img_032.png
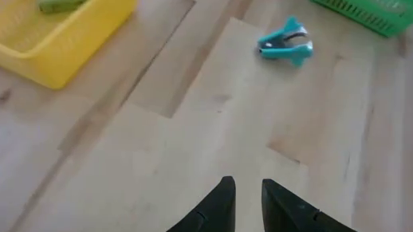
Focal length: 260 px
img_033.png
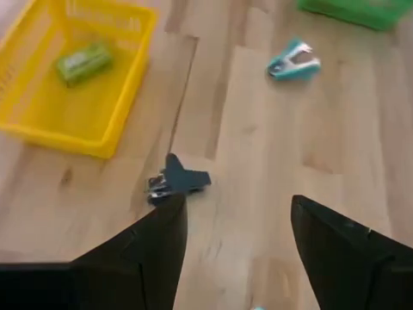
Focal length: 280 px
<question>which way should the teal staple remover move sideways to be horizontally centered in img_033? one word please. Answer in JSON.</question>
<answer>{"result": "left"}</answer>
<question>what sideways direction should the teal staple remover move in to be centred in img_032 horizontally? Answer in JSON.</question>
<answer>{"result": "left"}</answer>
